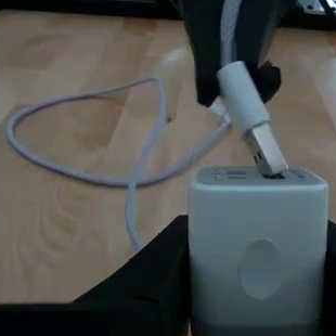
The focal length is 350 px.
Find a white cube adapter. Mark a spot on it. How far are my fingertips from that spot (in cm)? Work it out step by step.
Where the fingertips would meet: pixel (248, 228), depth ≈ 10.9 cm
White cube adapter: pixel (259, 249), depth ≈ 7.7 cm
Ahead = object depth - fingertip depth = 7.7 - 10.9 = -3.2 cm
Right of the fingertips ≈ -0.1 cm
Down from the fingertips ≈ -0.1 cm
Straight-line distance = sqrt(ahead^2 + right^2 + down^2) = sqrt((-3.2)^2 + (-0.1)^2 + (-0.1)^2) = 3.2 cm
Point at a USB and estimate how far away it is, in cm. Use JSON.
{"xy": [246, 112], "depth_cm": 8.0}
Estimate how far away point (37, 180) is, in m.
0.218
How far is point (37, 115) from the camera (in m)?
0.276
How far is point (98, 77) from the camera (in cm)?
33.2
